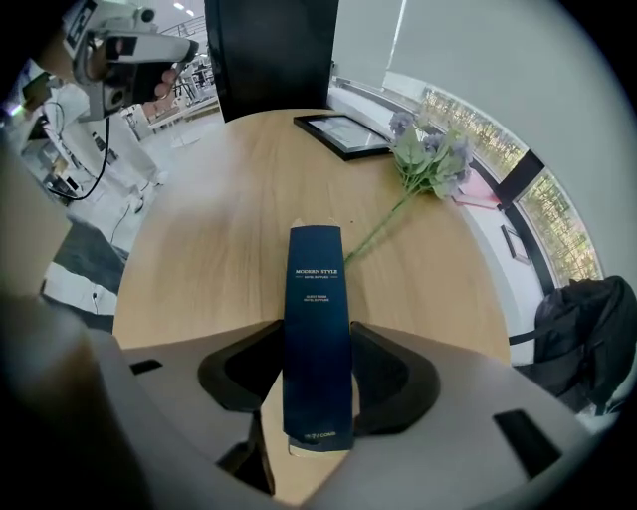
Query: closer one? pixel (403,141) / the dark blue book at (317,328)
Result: dark blue book at (317,328)
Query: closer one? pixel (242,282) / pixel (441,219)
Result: pixel (242,282)
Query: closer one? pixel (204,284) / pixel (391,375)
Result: pixel (391,375)
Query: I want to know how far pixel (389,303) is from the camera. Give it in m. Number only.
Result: 0.120
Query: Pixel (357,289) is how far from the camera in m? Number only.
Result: 0.125
